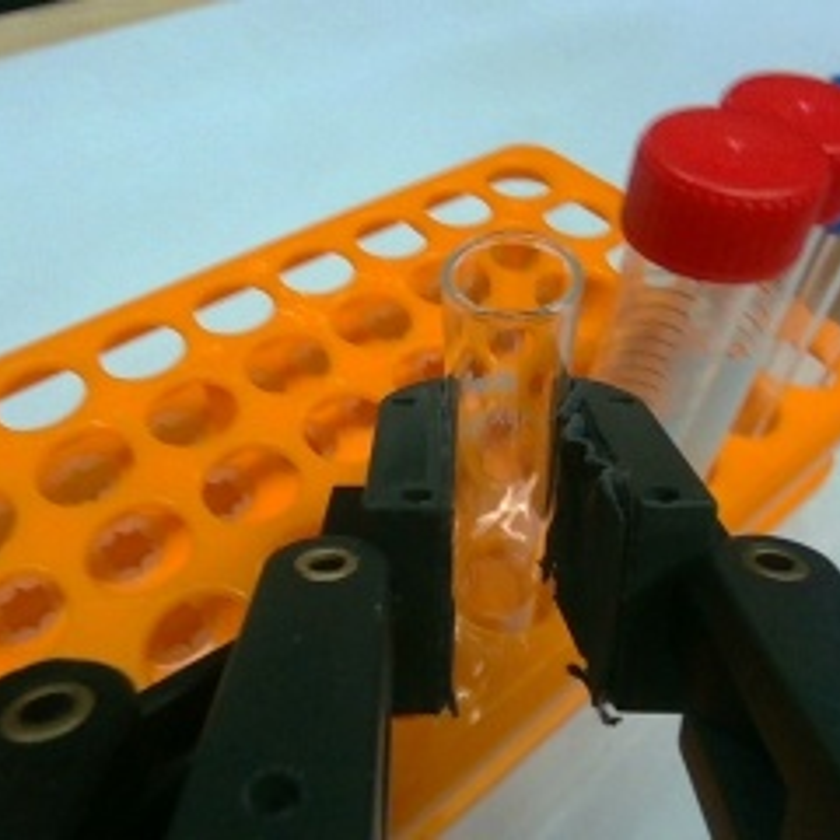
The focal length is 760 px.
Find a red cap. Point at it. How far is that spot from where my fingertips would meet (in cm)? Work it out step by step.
Where the fingertips would meet: pixel (503, 465), depth ~ 11.2 cm
Red cap: pixel (726, 194), depth ~ 7.6 cm
Ahead = object depth - fingertip depth = 7.6 - 11.2 = -3.6 cm
Right of the fingertips ~ 1.9 cm
Down from the fingertips ~ -2.9 cm
Total distance = sqrt(ahead**2 + right**2 + down**2) = sqrt((-3.6)**2 + 1.9**2 + (-2.9)**2) = 5.0 cm
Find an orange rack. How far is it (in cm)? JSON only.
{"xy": [40, 516], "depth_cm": 13.6}
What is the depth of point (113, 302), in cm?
24.3
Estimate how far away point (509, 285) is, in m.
0.090
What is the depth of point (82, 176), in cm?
28.8
